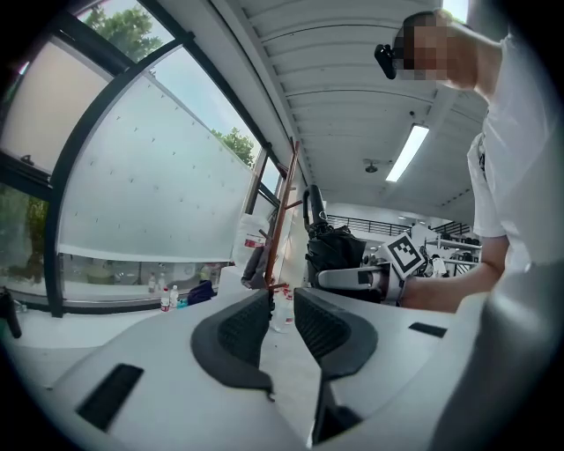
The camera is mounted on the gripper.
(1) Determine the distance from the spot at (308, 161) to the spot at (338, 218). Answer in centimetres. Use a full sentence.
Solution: distance from the spot at (308, 161) to the spot at (338, 218) is roughly 419.4 cm
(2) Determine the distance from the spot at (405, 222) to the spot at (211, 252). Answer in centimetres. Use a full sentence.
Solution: distance from the spot at (405, 222) to the spot at (211, 252) is roughly 717.8 cm
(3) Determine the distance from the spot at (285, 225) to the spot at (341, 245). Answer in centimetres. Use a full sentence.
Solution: distance from the spot at (285, 225) to the spot at (341, 245) is roughly 217.5 cm
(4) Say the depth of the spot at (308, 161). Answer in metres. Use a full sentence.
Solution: From where the picture was taken, the spot at (308, 161) is about 2.442 m away.
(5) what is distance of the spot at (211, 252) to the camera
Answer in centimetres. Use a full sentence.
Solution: From where the picture was taken, the spot at (211, 252) is about 128.1 cm away.
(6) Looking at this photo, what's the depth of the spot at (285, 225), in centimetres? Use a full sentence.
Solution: The distance from the camera to the spot at (285, 225) is 238.3 cm.
